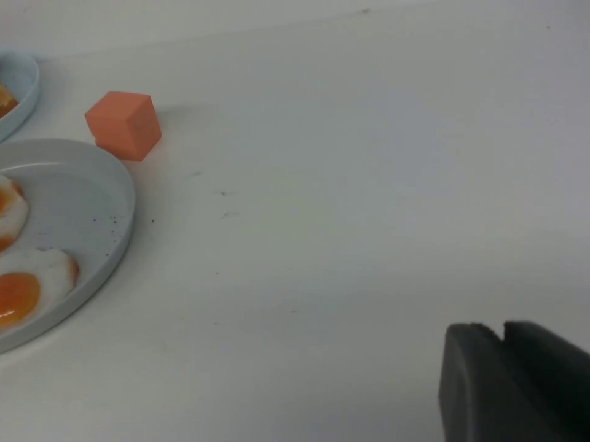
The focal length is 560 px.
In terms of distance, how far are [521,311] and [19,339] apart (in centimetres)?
25.7

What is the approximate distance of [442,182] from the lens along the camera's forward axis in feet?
1.171

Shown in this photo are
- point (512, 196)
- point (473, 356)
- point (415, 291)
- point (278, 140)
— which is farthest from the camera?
point (278, 140)

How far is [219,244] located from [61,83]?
0.884 ft

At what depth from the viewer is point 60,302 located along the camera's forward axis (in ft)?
0.958

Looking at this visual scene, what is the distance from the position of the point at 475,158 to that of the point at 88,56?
0.373m

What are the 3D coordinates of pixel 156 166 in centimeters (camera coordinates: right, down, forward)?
(-10.0, -4.0, 40.0)

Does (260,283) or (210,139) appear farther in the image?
(210,139)

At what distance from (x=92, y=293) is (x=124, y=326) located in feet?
0.094

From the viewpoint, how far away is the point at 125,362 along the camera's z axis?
28.4 centimetres

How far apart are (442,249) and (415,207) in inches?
1.46

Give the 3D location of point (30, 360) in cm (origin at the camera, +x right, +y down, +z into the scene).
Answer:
(-14.0, 7.4, 29.0)

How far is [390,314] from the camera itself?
0.289 m

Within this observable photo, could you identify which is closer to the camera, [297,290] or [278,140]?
[297,290]

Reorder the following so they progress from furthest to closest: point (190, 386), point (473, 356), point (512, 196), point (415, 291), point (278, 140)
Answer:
point (278, 140) > point (512, 196) > point (415, 291) > point (190, 386) > point (473, 356)

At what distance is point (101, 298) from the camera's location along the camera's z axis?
0.315m

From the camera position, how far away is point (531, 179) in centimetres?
35.0

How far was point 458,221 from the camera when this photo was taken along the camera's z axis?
0.331m

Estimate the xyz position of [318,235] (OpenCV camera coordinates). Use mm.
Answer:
(14, 9, 335)

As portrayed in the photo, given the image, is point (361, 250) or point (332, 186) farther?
point (332, 186)

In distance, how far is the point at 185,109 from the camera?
44.9cm

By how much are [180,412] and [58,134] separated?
278mm

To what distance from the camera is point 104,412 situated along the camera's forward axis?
0.867ft
